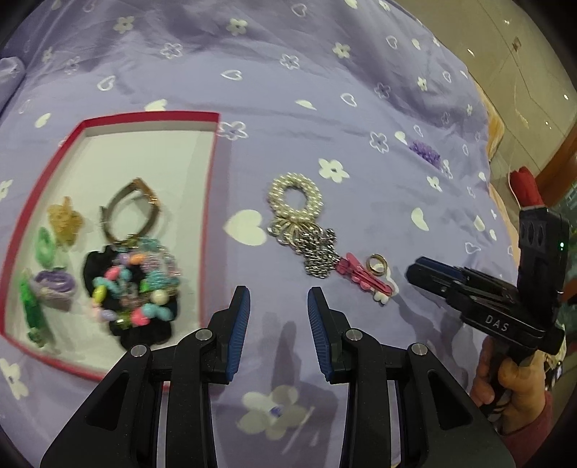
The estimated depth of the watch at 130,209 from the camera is 17.5 centimeters.
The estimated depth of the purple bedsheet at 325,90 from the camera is 37.4 centimeters.
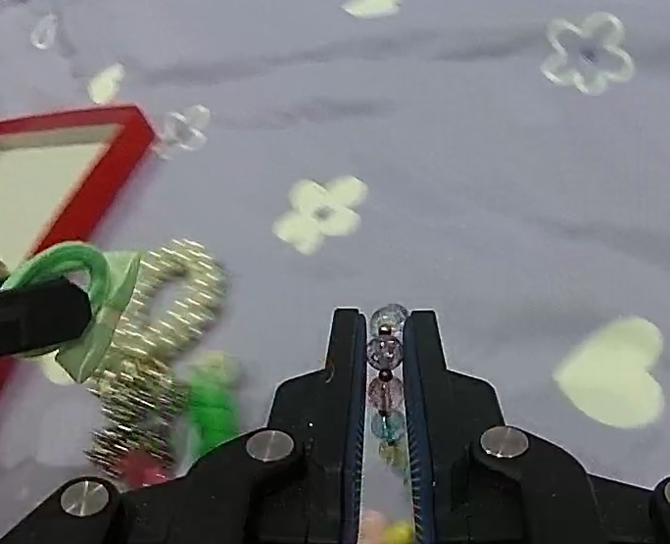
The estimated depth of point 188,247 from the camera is 27.9 centimeters.
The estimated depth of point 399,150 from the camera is 27.1 centimeters.
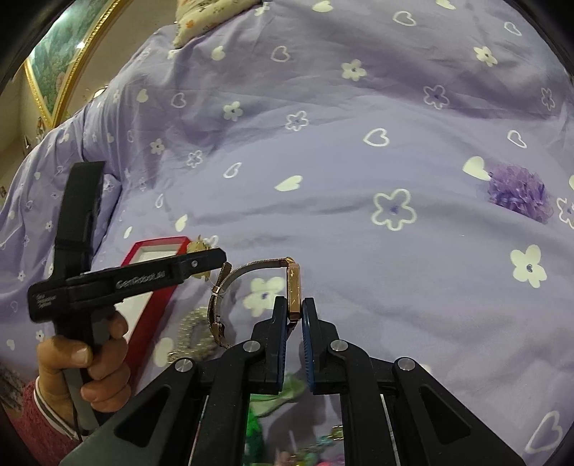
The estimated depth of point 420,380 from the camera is 5.2 centimeters.
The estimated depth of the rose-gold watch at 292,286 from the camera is 11.9 centimeters.
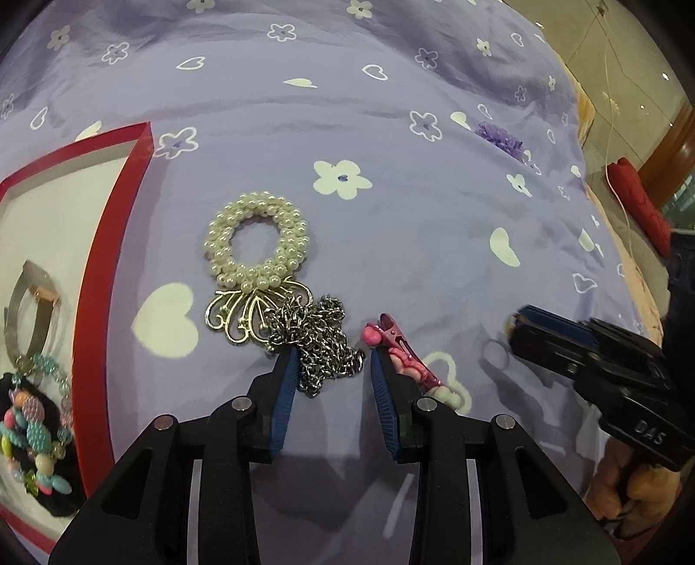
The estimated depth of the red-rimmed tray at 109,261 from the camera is 10.5 centimeters.
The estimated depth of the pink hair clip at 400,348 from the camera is 12.0 centimeters.
